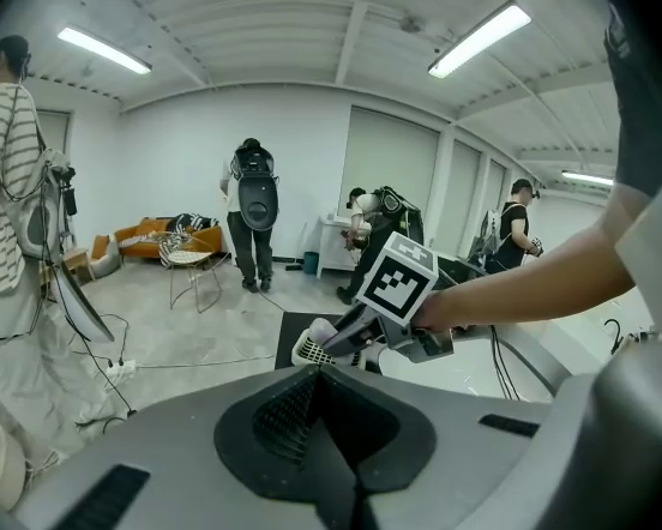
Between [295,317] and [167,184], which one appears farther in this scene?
[167,184]

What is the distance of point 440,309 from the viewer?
0.661 feet

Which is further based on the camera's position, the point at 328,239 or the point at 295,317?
the point at 328,239

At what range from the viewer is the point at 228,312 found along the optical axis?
1507mm

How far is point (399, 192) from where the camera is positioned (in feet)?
9.476

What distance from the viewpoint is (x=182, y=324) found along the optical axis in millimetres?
1228

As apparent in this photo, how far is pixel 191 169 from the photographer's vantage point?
2.277m

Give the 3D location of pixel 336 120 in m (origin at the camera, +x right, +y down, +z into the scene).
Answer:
(0.111, -2.161, 2.348)

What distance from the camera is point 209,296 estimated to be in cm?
167.0

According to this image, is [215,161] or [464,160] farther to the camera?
[464,160]

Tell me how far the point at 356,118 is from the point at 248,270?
9.021 feet

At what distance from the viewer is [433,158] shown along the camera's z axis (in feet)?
9.069

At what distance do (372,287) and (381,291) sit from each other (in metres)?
0.012

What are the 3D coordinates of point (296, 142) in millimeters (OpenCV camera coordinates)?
(-474, -1827, 2397)

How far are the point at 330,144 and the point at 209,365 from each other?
3.010 meters

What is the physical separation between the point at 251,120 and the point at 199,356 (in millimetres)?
3077

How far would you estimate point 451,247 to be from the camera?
339.9 centimetres

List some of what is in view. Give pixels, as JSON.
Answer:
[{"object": "dish", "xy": [314, 348]}]
